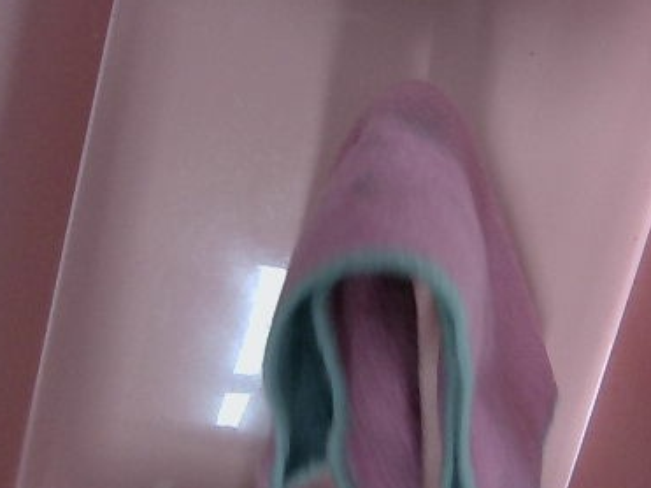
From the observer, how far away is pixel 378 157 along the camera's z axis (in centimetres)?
23.8

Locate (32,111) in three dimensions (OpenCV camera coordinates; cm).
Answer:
(-8.7, -4.0, 24.6)

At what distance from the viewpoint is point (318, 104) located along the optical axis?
0.30m

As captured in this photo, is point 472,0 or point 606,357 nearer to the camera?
point 472,0

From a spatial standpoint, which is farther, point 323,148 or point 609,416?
point 609,416

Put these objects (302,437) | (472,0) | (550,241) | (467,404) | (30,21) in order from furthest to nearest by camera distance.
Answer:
(550,241), (472,0), (30,21), (302,437), (467,404)

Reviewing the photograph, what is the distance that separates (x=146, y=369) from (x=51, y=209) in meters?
0.08

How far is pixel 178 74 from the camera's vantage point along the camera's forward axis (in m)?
0.30

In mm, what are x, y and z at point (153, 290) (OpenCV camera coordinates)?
(-66, 18, 322)

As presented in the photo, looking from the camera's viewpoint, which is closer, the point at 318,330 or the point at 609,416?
the point at 318,330

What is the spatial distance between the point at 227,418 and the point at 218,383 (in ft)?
0.05

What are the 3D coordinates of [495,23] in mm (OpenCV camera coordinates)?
(64, -83, 298)

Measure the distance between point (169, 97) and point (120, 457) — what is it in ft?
0.48

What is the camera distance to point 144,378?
33.1 cm

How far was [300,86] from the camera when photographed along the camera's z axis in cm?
30.2

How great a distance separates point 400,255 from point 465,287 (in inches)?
0.69

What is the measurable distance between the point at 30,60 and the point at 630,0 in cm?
21.3

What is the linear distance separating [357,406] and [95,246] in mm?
163

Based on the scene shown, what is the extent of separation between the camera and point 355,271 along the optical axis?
0.18 meters

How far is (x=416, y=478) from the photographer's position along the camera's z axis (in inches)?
7.44

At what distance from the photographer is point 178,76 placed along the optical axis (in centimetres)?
30.0

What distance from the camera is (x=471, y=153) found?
30.6 centimetres

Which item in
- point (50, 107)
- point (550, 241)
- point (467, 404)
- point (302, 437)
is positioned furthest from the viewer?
point (550, 241)
